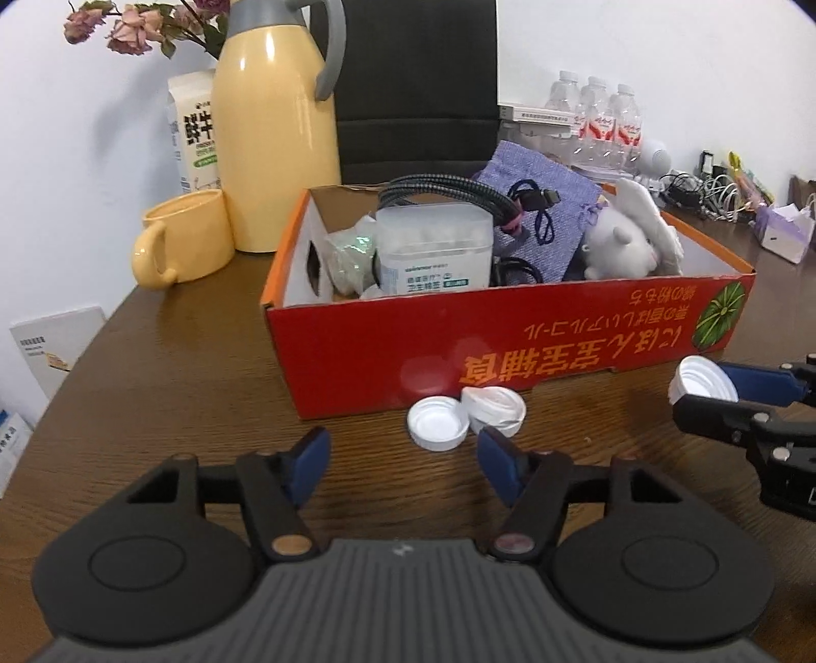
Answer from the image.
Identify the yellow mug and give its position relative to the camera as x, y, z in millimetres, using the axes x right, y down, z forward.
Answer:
(-220, -100, 327)
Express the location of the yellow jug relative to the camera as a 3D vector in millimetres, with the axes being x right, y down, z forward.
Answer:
(-128, -232, 302)
